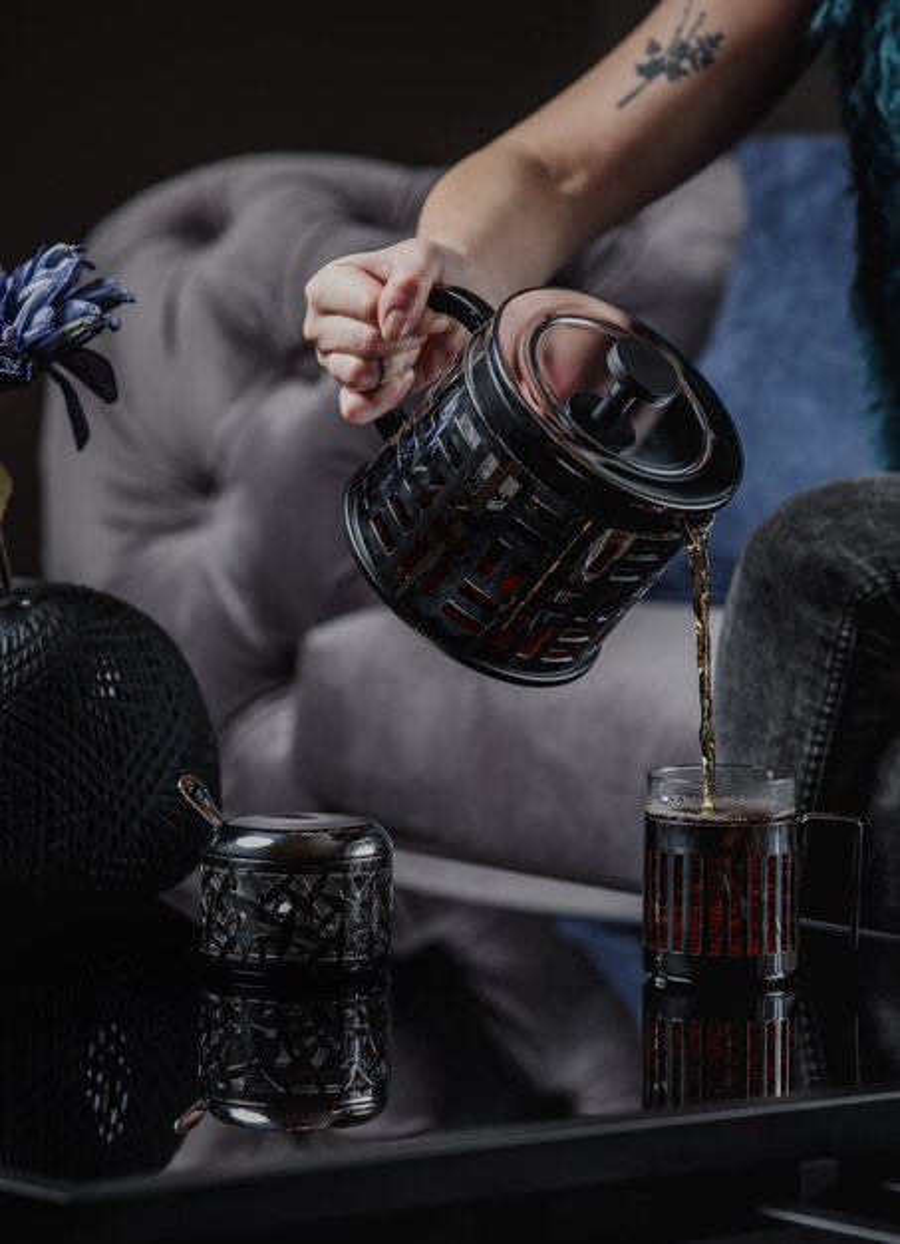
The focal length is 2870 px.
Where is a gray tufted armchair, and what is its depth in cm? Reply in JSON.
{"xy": [281, 549], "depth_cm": 273.1}
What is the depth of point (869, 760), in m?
1.62
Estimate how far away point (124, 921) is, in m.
1.49
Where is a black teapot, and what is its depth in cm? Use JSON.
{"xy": [539, 481], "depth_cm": 123.1}
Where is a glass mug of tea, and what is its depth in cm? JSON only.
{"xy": [730, 875], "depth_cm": 130.4}
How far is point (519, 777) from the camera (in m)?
2.30
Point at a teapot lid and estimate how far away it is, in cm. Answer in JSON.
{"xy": [614, 400], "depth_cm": 124.2}
